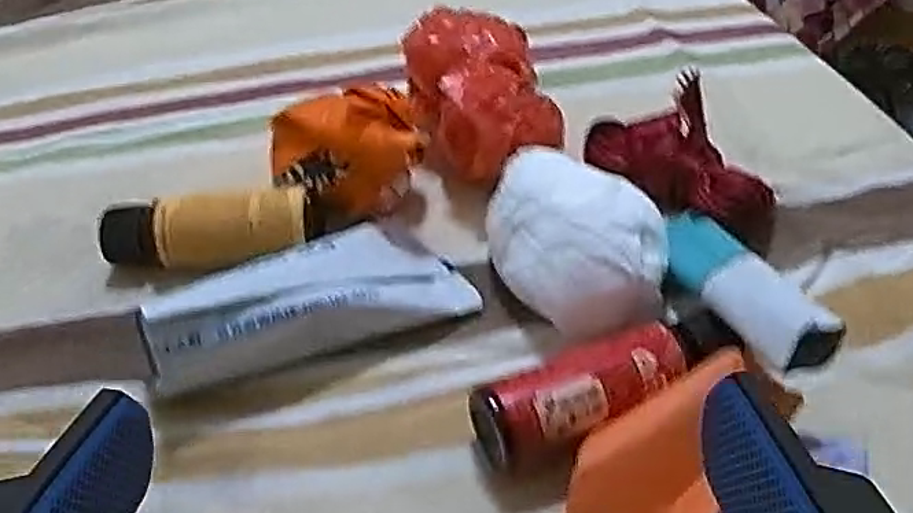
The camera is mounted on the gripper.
To push the white wad at (x=578, y=247) toward the yellow roll at (x=214, y=228), should I put my hand on the right or left side of the white wad at (x=578, y=247), as seen from the camera? Answer: right
If the red can at (x=578, y=399) tows the yellow roll at (x=214, y=228) behind it, which way is the pair heading in the image, right or left? Answer: right
Suppose the orange wrapper at (x=652, y=473) gets flicked horizontally so it leaves the picture as soon as possible. Does it go right or left? Answer: right
If the image were flipped left-to-right, on which side of the white wad at (x=578, y=247) would the silver tube at (x=297, y=325) be, left or right? Answer: right
Where would you grab the orange wrapper at (x=652, y=473), its left or right side, to pull it in toward the middle of the image? Answer: left
A curtain is raised over the photo from its bottom edge. Which of the red can at (x=578, y=399) or the yellow roll at (x=214, y=228) gets covered first? Answer: the red can
